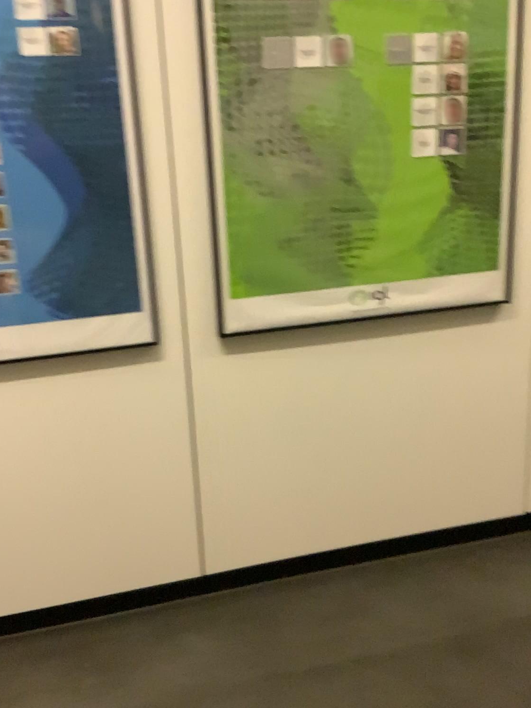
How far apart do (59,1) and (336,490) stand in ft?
5.28

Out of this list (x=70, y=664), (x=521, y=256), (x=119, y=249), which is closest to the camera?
(x=119, y=249)

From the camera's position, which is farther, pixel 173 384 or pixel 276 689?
pixel 173 384

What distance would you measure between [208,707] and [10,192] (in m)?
1.39

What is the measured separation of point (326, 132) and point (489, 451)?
121cm

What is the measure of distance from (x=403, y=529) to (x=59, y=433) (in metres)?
1.18

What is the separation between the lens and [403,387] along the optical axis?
2.39m

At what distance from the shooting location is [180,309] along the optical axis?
6.97 ft

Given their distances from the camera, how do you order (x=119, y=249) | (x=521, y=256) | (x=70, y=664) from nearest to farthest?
(x=119, y=249)
(x=70, y=664)
(x=521, y=256)

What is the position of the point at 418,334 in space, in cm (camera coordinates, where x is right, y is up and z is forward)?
(47, 6, 235)

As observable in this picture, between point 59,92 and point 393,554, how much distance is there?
1756 mm

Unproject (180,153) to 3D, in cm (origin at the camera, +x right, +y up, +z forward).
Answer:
(-23, 53, 199)

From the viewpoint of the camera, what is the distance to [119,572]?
2.32m

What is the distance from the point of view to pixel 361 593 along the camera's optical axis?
2377 mm

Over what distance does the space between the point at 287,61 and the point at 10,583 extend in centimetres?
166

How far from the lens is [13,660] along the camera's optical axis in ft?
7.11

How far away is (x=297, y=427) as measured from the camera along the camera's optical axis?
91.9 inches

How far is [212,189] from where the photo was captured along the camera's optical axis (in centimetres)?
203

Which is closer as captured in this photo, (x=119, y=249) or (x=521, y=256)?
(x=119, y=249)

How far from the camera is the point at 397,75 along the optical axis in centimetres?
206

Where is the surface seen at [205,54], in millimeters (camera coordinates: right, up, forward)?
(-155, 772, 1919)

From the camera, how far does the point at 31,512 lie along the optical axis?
2.18m
